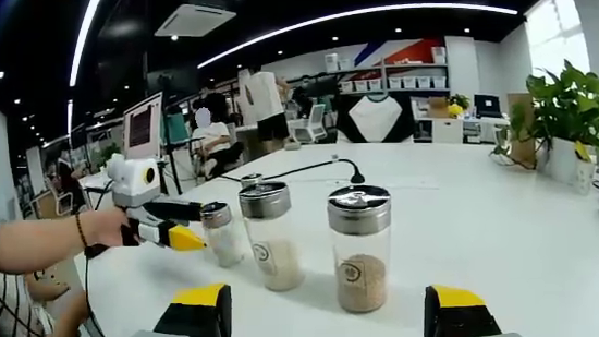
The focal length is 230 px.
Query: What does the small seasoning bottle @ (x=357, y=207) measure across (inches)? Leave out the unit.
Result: 1.9
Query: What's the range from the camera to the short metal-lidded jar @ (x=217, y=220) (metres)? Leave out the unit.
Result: 0.271
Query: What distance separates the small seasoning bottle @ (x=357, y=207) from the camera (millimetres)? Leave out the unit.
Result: 171
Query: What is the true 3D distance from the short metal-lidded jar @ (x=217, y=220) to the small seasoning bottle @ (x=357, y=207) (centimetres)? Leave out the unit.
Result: 19.4
